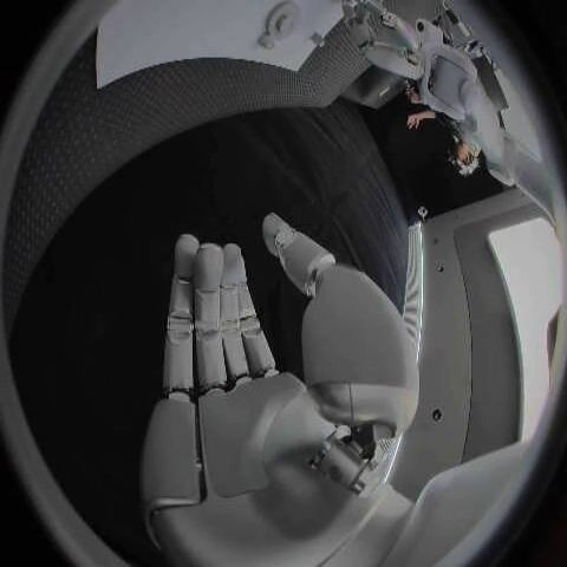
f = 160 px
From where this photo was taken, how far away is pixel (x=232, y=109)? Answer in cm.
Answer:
25.6 centimeters
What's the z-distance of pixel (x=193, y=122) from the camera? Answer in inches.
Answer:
8.3 inches
